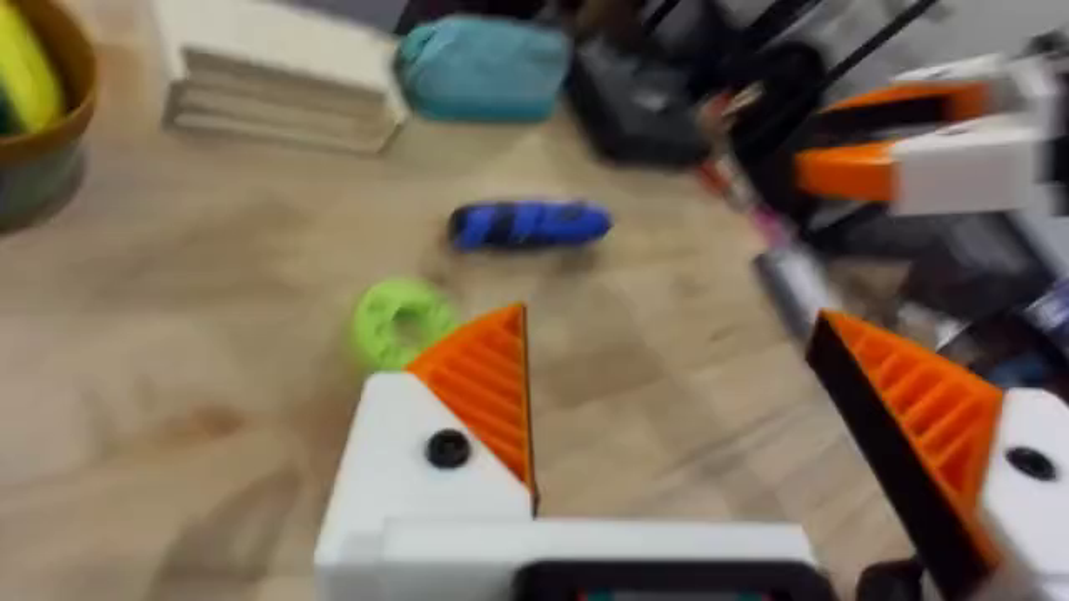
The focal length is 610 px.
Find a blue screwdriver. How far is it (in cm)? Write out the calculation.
Position in the image: (526, 224)
Edge pixels: (528, 200), (531, 248)
Span in the image = sqrt((531 - 528)**2 + (248 - 200)**2) = 48 px
Physical span ~ 4.8 cm
Depth = focal length * physical span / span in the image = 610 * 4.8 / 48 = 61.0 cm
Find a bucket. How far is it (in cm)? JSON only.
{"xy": [40, 151], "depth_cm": 30.5}
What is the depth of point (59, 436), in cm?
32.1
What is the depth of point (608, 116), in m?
0.782
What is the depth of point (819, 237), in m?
1.858
